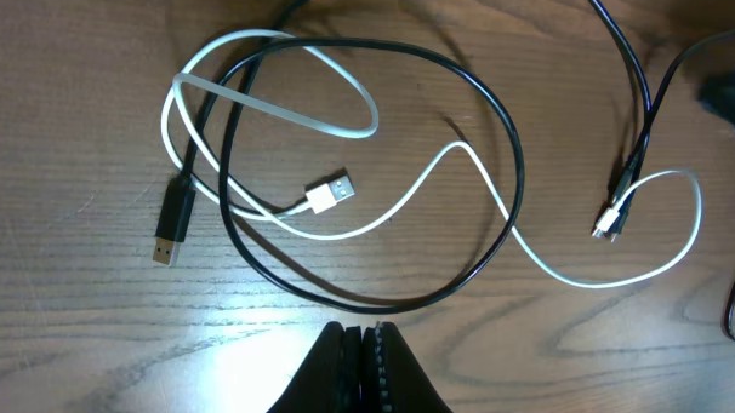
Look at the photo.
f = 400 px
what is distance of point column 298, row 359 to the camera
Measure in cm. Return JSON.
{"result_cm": 24.7}

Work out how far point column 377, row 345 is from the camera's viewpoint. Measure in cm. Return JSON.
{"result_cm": 8.0}

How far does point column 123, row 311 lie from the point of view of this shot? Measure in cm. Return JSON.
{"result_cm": 20.8}

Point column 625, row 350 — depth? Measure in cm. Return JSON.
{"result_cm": 34.2}

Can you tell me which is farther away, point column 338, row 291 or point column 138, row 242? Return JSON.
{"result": "point column 338, row 291"}

